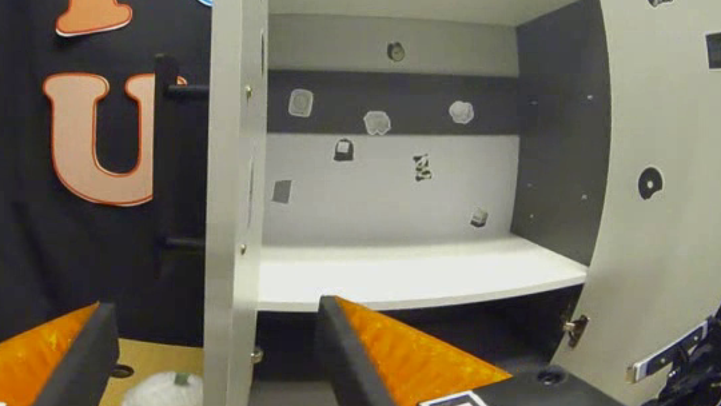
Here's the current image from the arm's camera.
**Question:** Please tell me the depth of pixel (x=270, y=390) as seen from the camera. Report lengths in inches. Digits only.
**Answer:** 22.3

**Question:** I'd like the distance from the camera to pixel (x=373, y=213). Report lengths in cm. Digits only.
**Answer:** 78.4

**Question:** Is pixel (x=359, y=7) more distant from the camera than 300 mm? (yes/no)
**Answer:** Yes

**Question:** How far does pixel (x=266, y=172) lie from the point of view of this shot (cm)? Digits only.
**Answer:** 71.9

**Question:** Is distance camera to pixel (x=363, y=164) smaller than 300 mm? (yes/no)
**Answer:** No

